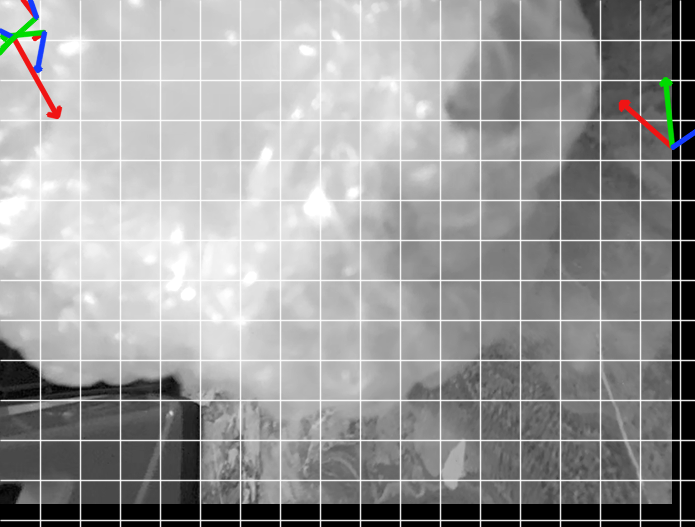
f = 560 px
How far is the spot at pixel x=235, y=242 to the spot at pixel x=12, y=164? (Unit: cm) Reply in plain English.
A string stretched from the spot at pixel x=235, y=242 to the spot at pixel x=12, y=164 would measure 4.0cm.
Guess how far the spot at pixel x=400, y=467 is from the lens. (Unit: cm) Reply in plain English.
The spot at pixel x=400, y=467 lies at roughly 15.3cm from the camera.
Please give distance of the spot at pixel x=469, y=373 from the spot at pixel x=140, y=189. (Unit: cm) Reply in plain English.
The distance of the spot at pixel x=469, y=373 from the spot at pixel x=140, y=189 is about 8.0cm.
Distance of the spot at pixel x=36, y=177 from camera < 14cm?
yes
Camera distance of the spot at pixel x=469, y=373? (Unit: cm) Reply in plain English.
The depth of the spot at pixel x=469, y=373 is 13.3cm.
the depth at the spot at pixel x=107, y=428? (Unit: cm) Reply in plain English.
In camera coordinates, the spot at pixel x=107, y=428 has a depth of 24.9cm.
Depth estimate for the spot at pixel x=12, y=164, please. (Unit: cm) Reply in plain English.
In camera coordinates, the spot at pixel x=12, y=164 has a depth of 10.4cm.
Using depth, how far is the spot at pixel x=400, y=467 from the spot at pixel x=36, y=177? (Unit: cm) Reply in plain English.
The spot at pixel x=36, y=177 lies at a distance from the spot at pixel x=400, y=467 of about 10.2cm.
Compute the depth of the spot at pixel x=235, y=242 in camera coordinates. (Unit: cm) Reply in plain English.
From where the picture was taken, the spot at pixel x=235, y=242 is about 8.4cm away.
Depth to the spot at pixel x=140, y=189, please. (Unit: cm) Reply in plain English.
From the viewpoint of this photo, the spot at pixel x=140, y=189 is 9.2cm away.
